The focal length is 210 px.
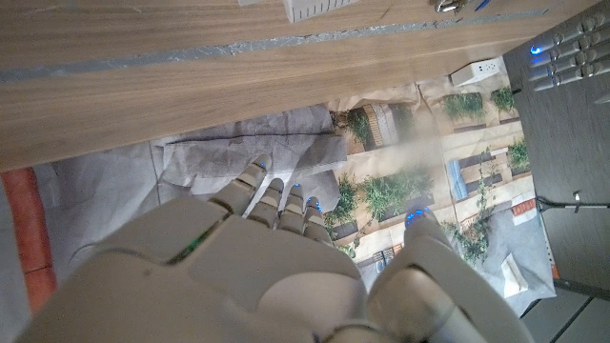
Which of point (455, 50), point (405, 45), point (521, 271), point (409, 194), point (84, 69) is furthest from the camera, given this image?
point (521, 271)

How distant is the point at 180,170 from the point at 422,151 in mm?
665

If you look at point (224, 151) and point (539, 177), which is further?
point (539, 177)

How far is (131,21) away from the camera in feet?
0.613

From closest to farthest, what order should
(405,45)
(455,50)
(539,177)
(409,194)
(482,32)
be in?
1. (405,45)
2. (482,32)
3. (455,50)
4. (409,194)
5. (539,177)

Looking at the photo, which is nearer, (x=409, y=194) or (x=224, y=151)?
(x=224, y=151)

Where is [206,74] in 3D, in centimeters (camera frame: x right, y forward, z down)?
(-14.1, 29.4, -13.3)

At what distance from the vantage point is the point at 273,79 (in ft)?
1.206

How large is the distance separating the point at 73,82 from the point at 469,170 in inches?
36.87

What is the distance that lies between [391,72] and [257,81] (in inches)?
13.92

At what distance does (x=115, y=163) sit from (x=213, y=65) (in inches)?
12.70

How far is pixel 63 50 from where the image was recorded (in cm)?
19.2

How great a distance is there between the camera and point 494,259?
714 millimetres

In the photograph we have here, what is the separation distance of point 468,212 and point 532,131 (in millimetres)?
1419

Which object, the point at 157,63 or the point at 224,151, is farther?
the point at 224,151

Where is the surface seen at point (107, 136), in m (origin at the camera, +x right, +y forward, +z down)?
(-0.347, 0.367, -0.067)

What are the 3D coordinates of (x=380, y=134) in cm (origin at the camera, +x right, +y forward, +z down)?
(20.9, 61.8, -11.8)

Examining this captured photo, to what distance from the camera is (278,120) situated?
1.798 ft

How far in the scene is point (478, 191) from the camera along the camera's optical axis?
723 millimetres

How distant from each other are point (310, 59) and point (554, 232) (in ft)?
7.180

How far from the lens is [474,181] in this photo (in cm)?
72.0

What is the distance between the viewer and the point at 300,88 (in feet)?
1.452

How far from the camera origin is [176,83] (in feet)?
0.954
